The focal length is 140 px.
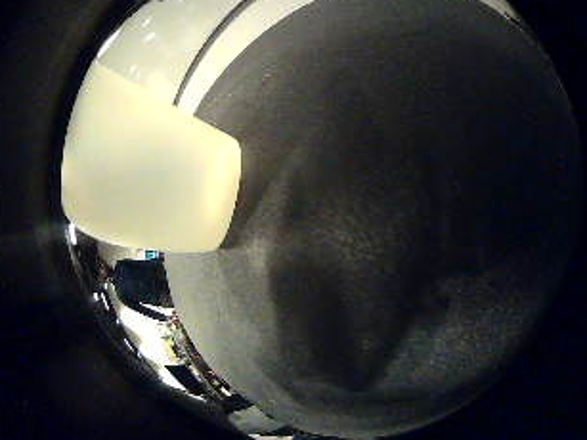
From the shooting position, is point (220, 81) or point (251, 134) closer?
point (251, 134)

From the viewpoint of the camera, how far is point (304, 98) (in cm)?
7.0

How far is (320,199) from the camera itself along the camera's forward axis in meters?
0.060

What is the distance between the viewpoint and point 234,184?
9.2 centimetres

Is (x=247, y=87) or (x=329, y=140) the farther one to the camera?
(x=247, y=87)

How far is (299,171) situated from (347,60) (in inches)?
3.39

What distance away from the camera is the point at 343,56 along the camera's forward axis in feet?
0.180

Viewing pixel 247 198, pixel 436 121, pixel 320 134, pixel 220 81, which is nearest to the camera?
pixel 436 121

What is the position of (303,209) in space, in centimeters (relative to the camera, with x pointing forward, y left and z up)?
(6.4, -0.4, 0.4)

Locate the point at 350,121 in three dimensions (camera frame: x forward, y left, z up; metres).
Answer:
(0.053, -0.026, 0.044)

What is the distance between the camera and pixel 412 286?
0.121 feet

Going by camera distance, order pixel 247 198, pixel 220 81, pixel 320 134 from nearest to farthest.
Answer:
pixel 320 134, pixel 247 198, pixel 220 81

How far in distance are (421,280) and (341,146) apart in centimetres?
6.0

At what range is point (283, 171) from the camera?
73 mm

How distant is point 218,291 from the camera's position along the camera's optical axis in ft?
0.336

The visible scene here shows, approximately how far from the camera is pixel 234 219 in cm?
9.4

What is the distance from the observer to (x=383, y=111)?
0.144 ft

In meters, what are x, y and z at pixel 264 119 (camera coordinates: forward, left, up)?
(0.089, 0.024, 0.071)

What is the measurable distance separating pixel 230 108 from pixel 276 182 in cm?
14.1

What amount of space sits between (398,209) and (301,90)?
0.095m

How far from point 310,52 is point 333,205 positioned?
0.141 meters

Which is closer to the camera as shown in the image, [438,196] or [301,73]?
[438,196]

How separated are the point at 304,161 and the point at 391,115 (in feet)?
0.149
